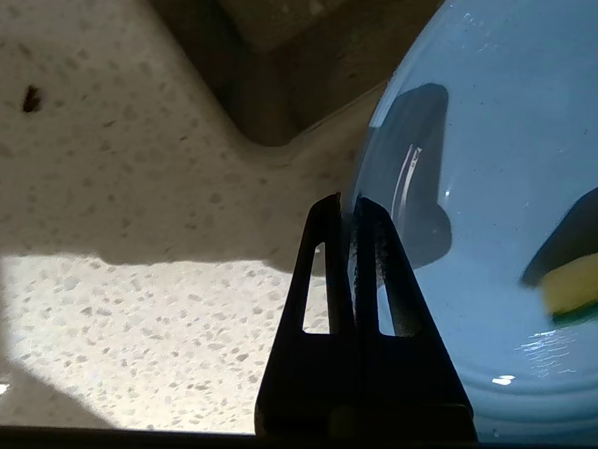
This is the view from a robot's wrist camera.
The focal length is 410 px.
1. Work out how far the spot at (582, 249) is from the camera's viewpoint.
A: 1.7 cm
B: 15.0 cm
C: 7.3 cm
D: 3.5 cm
B
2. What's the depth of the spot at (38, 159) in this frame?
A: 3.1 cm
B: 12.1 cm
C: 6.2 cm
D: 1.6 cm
B
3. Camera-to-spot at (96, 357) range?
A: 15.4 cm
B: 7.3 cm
A
